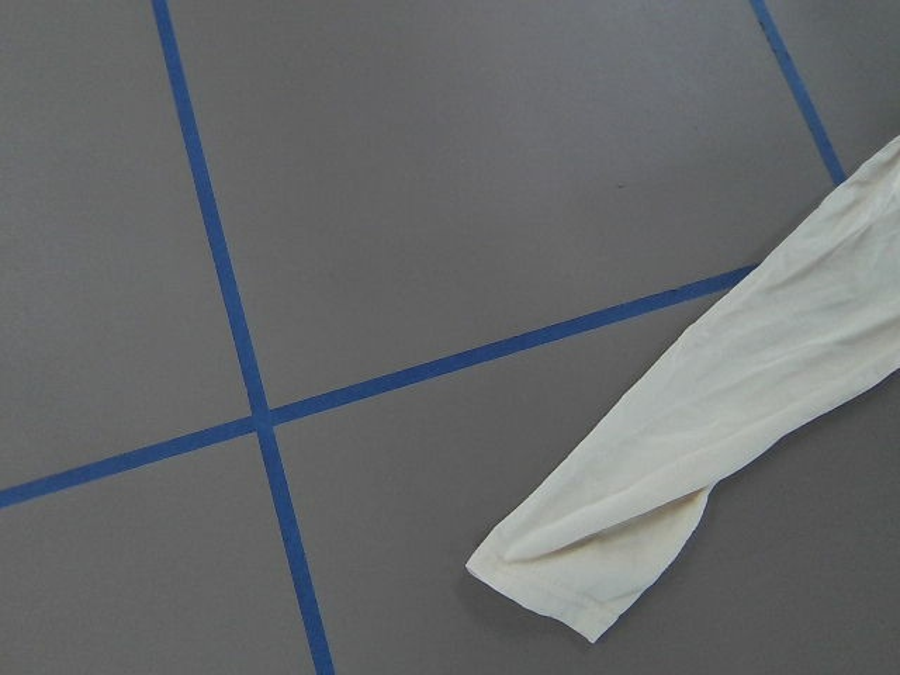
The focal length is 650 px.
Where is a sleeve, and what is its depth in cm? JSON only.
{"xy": [802, 336], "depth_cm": 40.2}
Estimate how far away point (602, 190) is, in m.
0.424
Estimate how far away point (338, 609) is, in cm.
36.3
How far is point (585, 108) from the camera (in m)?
0.436
